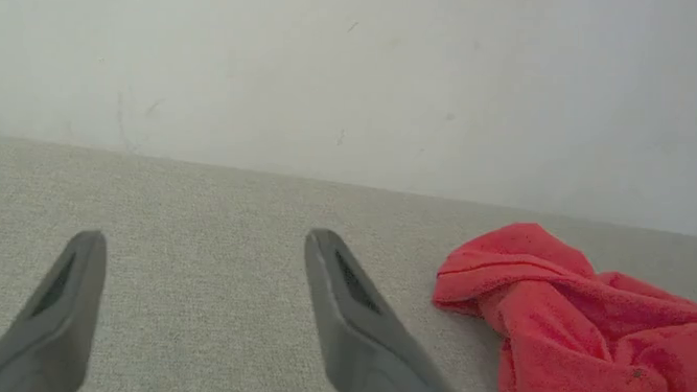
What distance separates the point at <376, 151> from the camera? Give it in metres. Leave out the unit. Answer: 0.663
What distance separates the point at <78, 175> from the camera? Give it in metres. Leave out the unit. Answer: 0.352
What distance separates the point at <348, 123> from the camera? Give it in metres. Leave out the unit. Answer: 0.630
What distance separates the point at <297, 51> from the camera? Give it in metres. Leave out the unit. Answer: 0.563
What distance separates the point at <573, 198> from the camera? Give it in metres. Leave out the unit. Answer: 0.792
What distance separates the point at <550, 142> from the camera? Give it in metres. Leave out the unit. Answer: 0.728
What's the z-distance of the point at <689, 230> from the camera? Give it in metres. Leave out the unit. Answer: 0.888
